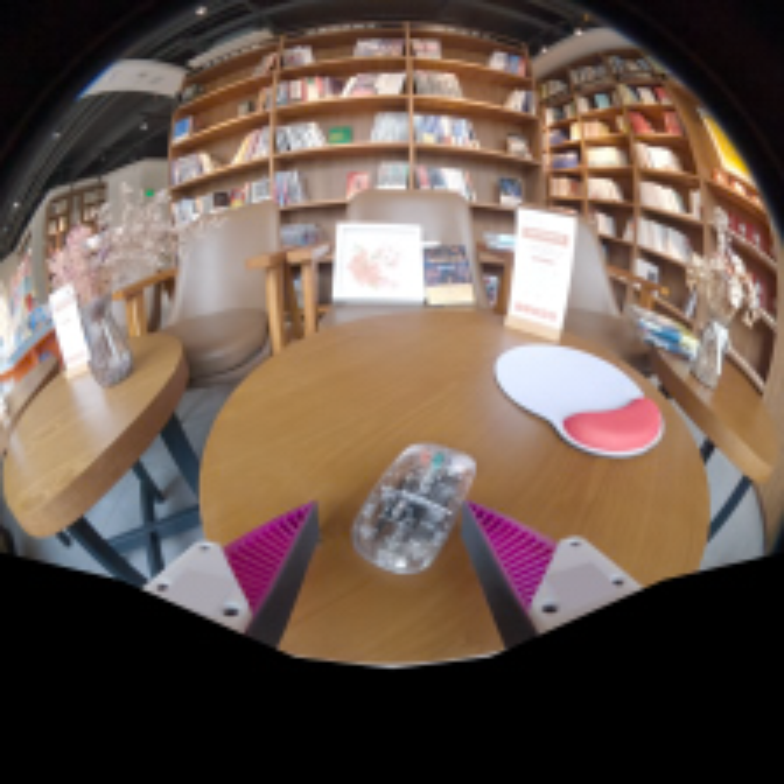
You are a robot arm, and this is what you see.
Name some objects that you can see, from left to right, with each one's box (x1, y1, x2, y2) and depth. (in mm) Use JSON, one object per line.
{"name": "beige chair", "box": [116, 200, 287, 385], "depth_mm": 1007}
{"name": "beige chair", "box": [304, 189, 490, 326], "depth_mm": 979}
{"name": "framed picture", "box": [332, 224, 424, 304], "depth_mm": 956}
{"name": "dark book", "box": [424, 245, 476, 304], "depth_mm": 957}
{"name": "white mouse pad", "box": [497, 346, 665, 458], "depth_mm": 330}
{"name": "dark book", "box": [497, 178, 522, 206], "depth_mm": 1670}
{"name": "white sign", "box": [508, 206, 578, 340], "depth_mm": 425}

